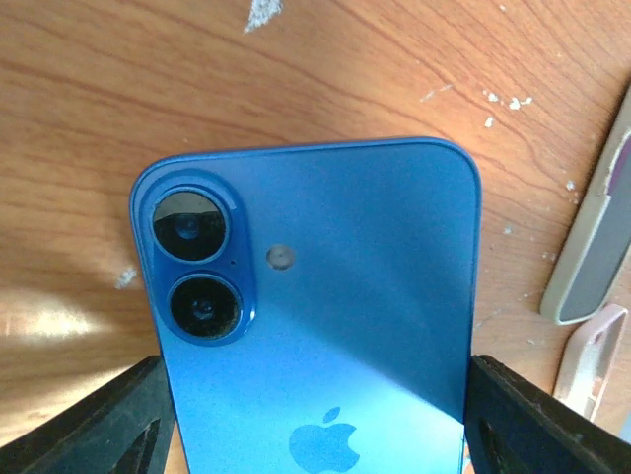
the spot at pixel (630, 207) depth from viewpoint:
9.2 inches
camera-to-spot at pixel (95, 289) distance:
3.5 inches
deeper object, the spot at pixel (624, 282) vs the spot at pixel (538, 45):
The spot at pixel (624, 282)
depth diff the spot at pixel (421, 75) - the spot at pixel (26, 170):
1.9 inches
the spot at pixel (351, 205) depth value:
3.0 inches
